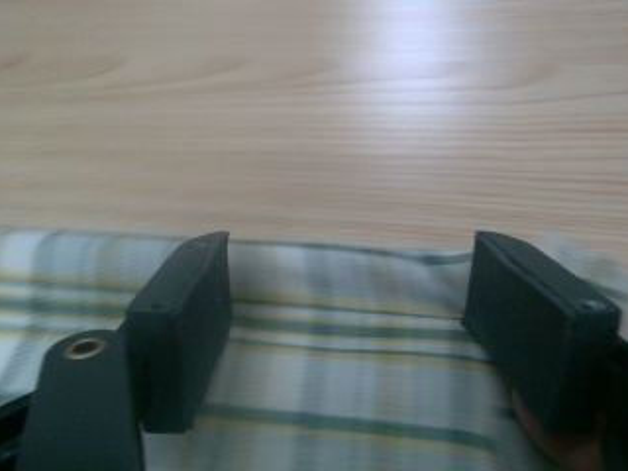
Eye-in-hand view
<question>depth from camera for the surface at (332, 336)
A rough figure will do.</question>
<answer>approx. 11 cm</answer>
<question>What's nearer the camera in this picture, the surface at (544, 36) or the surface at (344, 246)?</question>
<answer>the surface at (344, 246)</answer>
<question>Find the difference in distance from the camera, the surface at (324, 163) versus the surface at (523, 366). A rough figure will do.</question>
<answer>approx. 6 cm</answer>
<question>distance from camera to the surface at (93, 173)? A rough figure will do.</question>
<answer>approx. 14 cm</answer>
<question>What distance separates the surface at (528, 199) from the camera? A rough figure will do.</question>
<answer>approx. 13 cm</answer>
